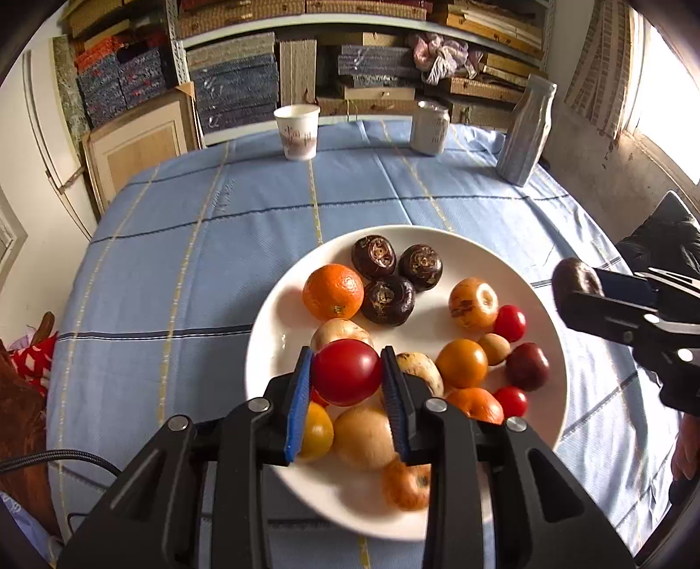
Quick check: how far is the can at pixel (x=429, y=127) from the red tomato at pixel (x=346, y=372), in cm? Digits only.
=> 43.8
Quick check: how far is the paper cup at pixel (x=298, y=131) from the surface at (x=540, y=142), in cm? Digits only.
=> 40.8
Quick check: how far is the white plate at pixel (x=460, y=245) from the blue checked cloth at pixel (x=197, y=262), in cm? Digits only.
=> 28.2
Quick check: how far is the surface at (x=472, y=158) from the grey bottle at pixel (x=525, y=131), in cm? Digits only.
=> 13.4
